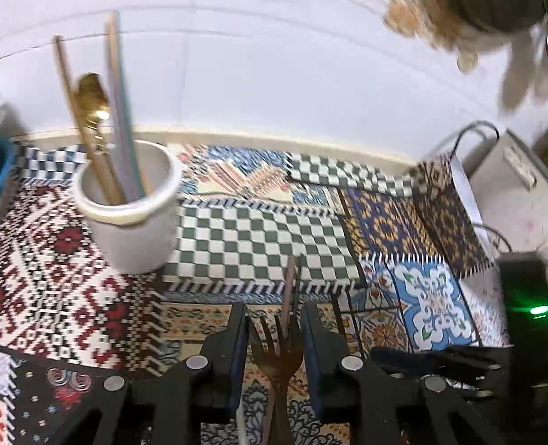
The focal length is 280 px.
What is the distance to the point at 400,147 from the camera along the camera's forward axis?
1.392ft

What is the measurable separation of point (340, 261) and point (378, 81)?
0.820 ft

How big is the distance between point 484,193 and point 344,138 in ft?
0.911

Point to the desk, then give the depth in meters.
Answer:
(51, 294), 0.192 meters

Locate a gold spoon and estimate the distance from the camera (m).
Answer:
(94, 101), 0.179 m

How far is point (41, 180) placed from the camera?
0.269 meters

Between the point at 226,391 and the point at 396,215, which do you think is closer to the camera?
the point at 226,391

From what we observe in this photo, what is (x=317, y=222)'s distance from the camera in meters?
0.338

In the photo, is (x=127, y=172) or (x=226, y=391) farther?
(x=127, y=172)

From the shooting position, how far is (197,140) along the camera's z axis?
0.343 metres

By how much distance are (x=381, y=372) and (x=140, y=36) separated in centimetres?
35.2

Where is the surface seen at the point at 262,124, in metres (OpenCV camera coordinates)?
(-0.015, -0.133, 0.360)

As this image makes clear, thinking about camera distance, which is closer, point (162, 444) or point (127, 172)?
point (162, 444)

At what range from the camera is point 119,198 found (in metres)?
0.213

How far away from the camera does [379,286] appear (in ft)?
0.962

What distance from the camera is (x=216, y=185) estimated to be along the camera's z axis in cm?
33.5

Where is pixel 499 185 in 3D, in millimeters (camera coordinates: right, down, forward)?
(380, -71, 349)

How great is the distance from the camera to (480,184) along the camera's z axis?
404 millimetres

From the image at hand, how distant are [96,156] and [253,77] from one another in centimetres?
20.6
